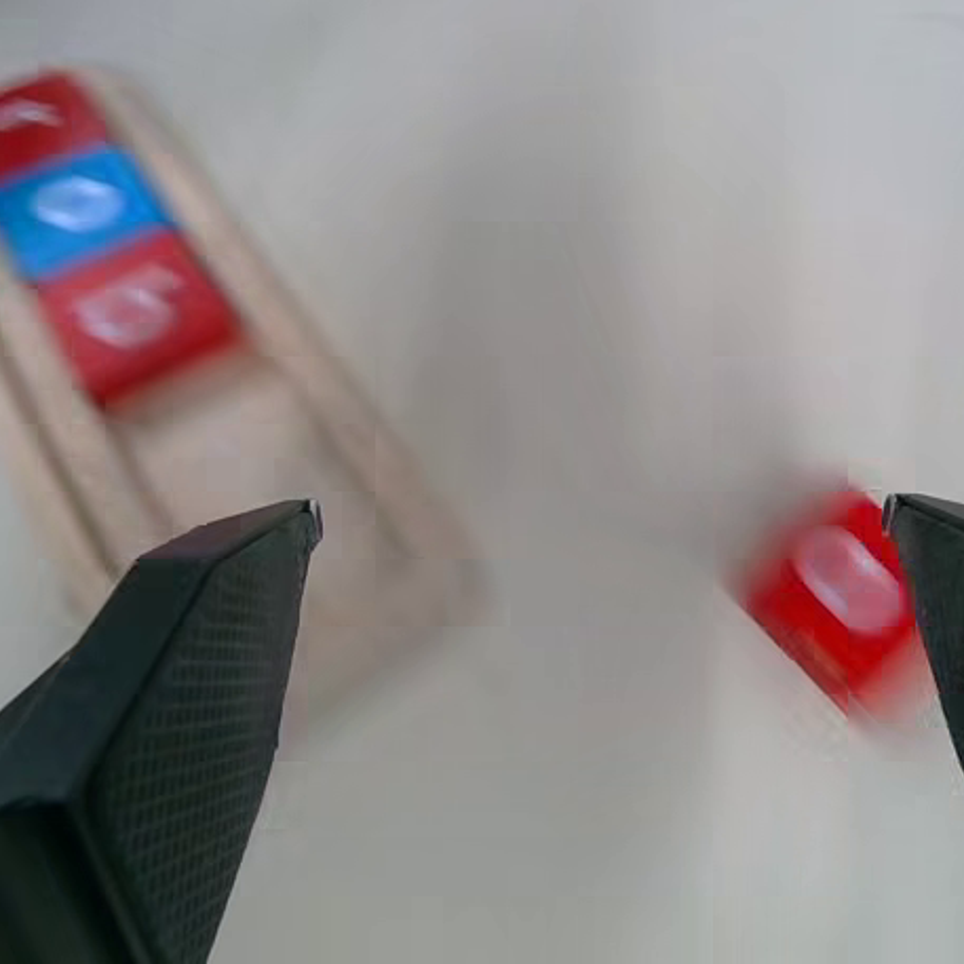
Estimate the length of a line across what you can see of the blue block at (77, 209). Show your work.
Real size ≈ 3.3 cm
Edges: (5, 240), (145, 181)
Size in pixels = √((145 − 5)² + (240 − 181)²) = 152 px
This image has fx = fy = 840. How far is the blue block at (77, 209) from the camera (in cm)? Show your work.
Distance from the camera = focal length × real size ÷ size in pixels = 840 × 3.3 ÷ 152 = 18.2 cm
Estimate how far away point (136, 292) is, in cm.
18.2
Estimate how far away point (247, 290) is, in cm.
18.5
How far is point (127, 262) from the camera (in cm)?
18.6
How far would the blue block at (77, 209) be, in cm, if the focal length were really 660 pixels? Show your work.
Distance from the camera = focal length × real size ÷ size in pixels = 660 × 3.3 ÷ 152 = 14.3 cm
